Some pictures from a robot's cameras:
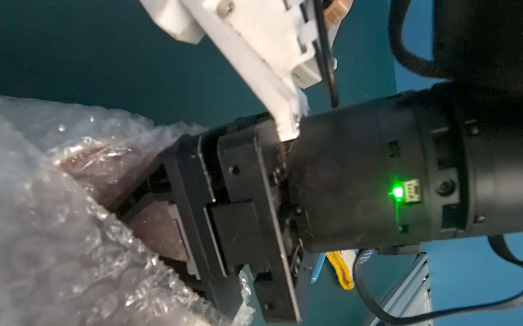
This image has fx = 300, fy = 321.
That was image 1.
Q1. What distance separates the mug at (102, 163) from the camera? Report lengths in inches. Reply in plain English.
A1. The mug at (102, 163) appears at a camera distance of 4.9 inches.

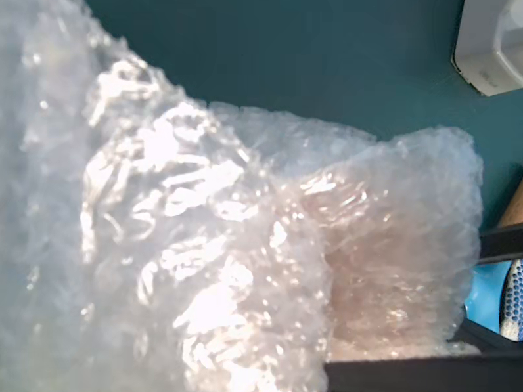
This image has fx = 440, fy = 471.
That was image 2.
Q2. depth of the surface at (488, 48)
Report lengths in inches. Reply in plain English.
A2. The surface at (488, 48) has a depth from the camera of 10.4 inches.

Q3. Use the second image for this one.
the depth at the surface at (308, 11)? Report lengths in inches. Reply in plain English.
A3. From where the picture was taken, the surface at (308, 11) is about 8.2 inches away.

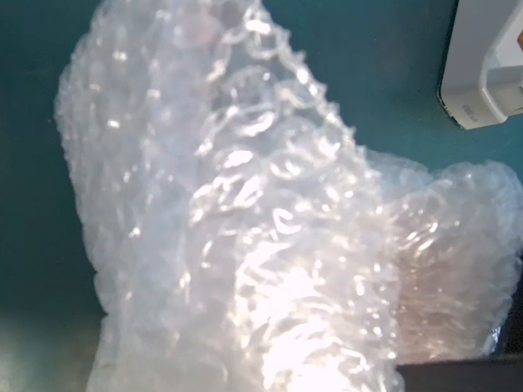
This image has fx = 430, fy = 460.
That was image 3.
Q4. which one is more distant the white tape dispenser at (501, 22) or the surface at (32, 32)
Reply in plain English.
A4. Between the surface at (32, 32) and the white tape dispenser at (501, 22), the one that lies farther from the camera is the white tape dispenser at (501, 22).

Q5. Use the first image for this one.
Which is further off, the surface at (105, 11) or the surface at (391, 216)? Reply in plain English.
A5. Depth comparison of the surface at (105, 11) and the surface at (391, 216): the farther is the surface at (105, 11).

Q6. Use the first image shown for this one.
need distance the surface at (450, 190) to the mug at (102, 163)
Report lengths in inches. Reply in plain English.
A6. Taking depth into account, the surface at (450, 190) and the mug at (102, 163) are 5.2 inches apart.

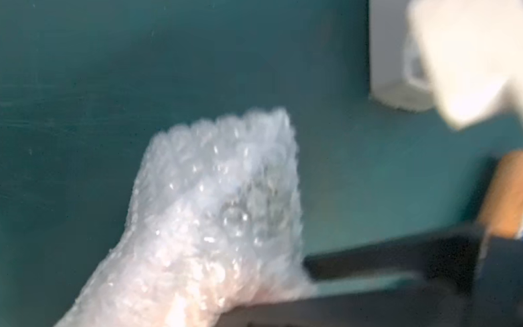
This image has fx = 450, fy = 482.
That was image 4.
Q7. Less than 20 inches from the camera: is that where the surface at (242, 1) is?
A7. yes

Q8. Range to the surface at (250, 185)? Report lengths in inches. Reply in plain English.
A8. The camera's distance to the surface at (250, 185) comes out to 6.4 inches.

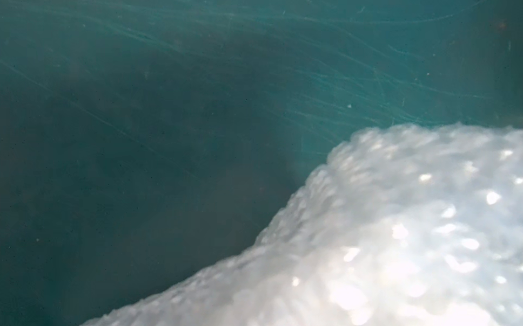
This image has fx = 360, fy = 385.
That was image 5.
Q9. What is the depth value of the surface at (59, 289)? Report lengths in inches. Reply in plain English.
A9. Relative to the camera, the surface at (59, 289) sits at a depth of 4.3 inches.

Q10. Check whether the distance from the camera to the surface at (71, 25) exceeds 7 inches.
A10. no

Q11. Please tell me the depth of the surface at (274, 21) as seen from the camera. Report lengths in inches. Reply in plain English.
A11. The distance from the camera to the surface at (274, 21) is 6.1 inches.

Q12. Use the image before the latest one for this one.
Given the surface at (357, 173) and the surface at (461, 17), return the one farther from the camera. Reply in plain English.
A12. Of the surface at (357, 173) and the surface at (461, 17), the more remote from the camera is the surface at (357, 173).

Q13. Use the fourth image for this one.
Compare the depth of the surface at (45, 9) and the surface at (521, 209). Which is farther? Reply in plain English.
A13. Measured from the camera, the farther of the surface at (45, 9) and the surface at (521, 209) is the surface at (521, 209).

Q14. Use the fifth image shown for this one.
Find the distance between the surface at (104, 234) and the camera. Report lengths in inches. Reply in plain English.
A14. In camera coordinates, the surface at (104, 234) has a depth of 4.6 inches.

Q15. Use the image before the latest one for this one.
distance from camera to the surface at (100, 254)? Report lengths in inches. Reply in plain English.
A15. The distance between the lens and the surface at (100, 254) is 7.8 inches.

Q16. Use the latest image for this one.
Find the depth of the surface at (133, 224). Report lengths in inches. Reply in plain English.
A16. The surface at (133, 224) sits 4.9 inches from the camera.

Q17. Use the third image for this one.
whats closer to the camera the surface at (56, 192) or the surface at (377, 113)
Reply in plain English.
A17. The surface at (56, 192) and the surface at (377, 113) differ in depth, and the closer of them is the surface at (56, 192).

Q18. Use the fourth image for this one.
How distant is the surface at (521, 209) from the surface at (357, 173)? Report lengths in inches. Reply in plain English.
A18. Straight-line distance, the surface at (357, 173) to the surface at (521, 209): 4.8 inches.

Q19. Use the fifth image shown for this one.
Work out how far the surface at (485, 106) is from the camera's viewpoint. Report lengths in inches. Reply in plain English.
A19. The z-distance from the camera to the surface at (485, 106) is 8.5 inches.

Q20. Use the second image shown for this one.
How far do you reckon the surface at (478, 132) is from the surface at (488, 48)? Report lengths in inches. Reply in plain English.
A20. Measured in 3D, the distance from the surface at (478, 132) to the surface at (488, 48) is 2.4 inches.

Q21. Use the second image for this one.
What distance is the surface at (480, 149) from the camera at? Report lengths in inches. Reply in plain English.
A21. The estimated depth of the surface at (480, 149) from the camera is 12.3 inches.

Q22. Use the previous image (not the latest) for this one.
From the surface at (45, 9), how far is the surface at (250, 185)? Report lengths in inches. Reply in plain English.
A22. The estimated distance from the surface at (250, 185) to the surface at (45, 9) is 4.9 inches.

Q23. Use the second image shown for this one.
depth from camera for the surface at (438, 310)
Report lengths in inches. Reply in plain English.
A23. The camera sees the surface at (438, 310) at a depth of 5.2 inches.

